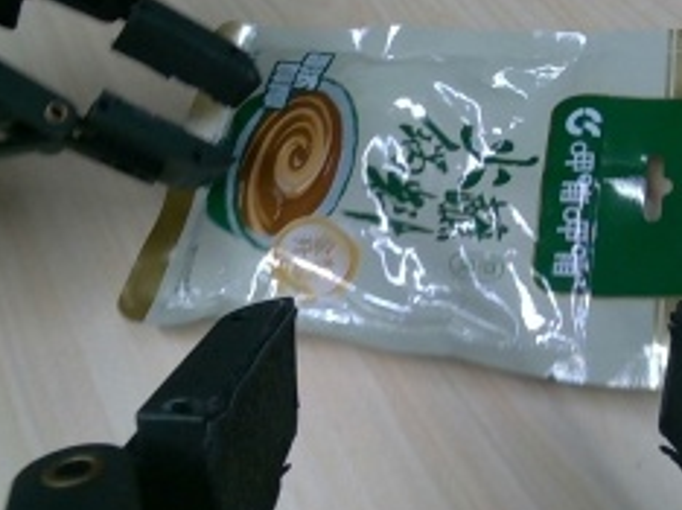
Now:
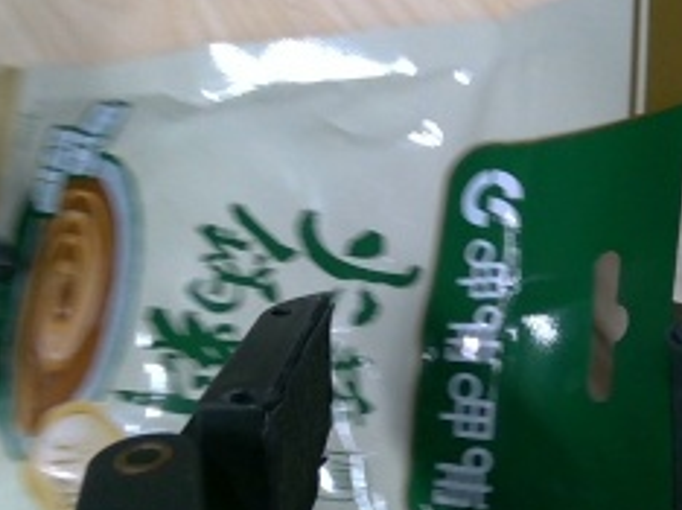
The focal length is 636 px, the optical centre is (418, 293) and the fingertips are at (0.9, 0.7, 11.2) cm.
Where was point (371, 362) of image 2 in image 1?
[507, 204]
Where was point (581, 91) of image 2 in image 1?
[636, 79]
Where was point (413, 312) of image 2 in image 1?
[536, 178]
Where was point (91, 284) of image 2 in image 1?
[319, 150]
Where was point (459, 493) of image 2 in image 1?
[568, 268]
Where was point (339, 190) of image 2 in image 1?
[485, 115]
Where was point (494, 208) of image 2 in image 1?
[586, 126]
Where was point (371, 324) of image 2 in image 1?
[506, 185]
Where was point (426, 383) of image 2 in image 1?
[547, 212]
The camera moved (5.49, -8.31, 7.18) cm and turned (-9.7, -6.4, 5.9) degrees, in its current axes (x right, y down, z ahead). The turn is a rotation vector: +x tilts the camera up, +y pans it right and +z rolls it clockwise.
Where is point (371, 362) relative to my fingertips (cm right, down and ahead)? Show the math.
Match in image 1: (507, 204)
Lens distortion: small
With the camera's turn undone = (507, 204) rotated by (9.7, 6.4, -5.9) degrees = (570, 74)
Parallax in y = 74 - 362 = -288 px
Pixels from centre = 74 - 293 = -219 px
Depth = (focal length * move down - pixels from centre * move ahead) / parallax = (636 * (-8.31) - (-219) * 7.18) / (-288) = (-5285.16 - (-1572.42)) / (-288) = -3712.74 / (-288) = 12.9 cm
Right of the camera = (x - centre x) * depth / focal length = (371 - 418) * 12.9 / 636 = -1.0 cm
Down from the camera = (y - centre y) * depth / focal length = (362 - 293) * 12.9 / 636 = 1.4 cm
Offset = (right, down, depth) - fingertips = (-1.0, 1.4, 12.9) - (0.9, 0.7, 11.2) = (-1.9, 0.7, 1.7) cm
Between the fingers? maybe
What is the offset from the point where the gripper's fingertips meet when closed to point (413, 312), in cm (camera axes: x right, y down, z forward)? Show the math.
Match in image 1: (536, 178)
Lens distortion: small
With the camera's turn undone = (536, 178) rotated by (9.7, 6.4, -5.9) degrees = (600, 41)
Parallax in y = 41 - 312 = -271 px
Pixels from centre = 41 - 293 = -252 px
Depth = (focal length * move down - pixels from centre * move ahead) / parallax = (636 * (-8.31) - (-252) * 7.18) / (-271) = (-5285.16 - (-1809.36)) / (-271) = -3475.8 / (-271) = 12.8 cm
Right of the camera = (x - centre x) * depth / focal length = (413 - 418) * 12.8 / 636 = -0.1 cm
Down from the camera = (y - centre y) * depth / focal length = (312 - 293) * 12.8 / 636 = 0.4 cm
Offset = (right, down, depth) - fingertips = (-0.1, 0.4, 12.8) - (0.9, 0.7, 11.2) = (-1.0, -0.3, 1.6) cm
Between the fingers? no
